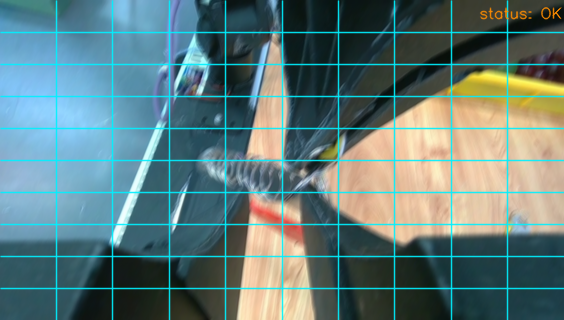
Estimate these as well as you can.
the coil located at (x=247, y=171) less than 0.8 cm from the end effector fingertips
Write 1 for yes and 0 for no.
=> 0
